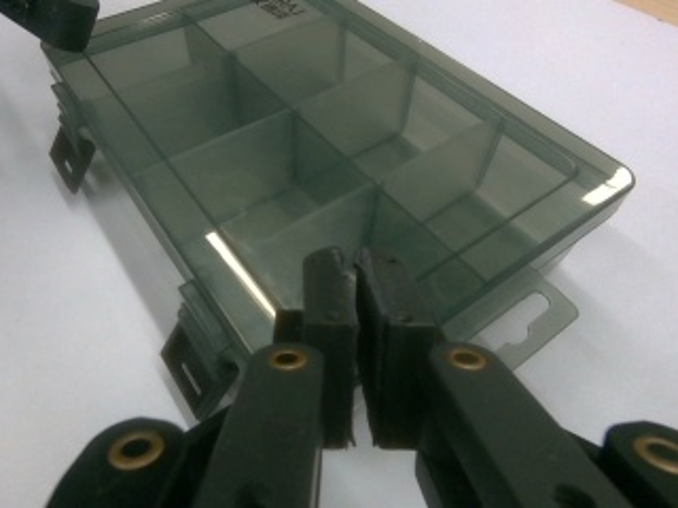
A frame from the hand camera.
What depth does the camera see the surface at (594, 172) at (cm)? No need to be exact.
The surface at (594, 172) lies at roughly 16cm from the camera.
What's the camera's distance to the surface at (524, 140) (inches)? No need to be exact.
From where the picture was taken, the surface at (524, 140) is about 7in away.
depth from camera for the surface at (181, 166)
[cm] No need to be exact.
The surface at (181, 166) has a depth from the camera of 16cm.
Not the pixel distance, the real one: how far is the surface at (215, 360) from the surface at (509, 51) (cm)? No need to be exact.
The 3D distance between the surface at (215, 360) and the surface at (509, 51) comes to 26cm.
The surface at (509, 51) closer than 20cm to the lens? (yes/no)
no
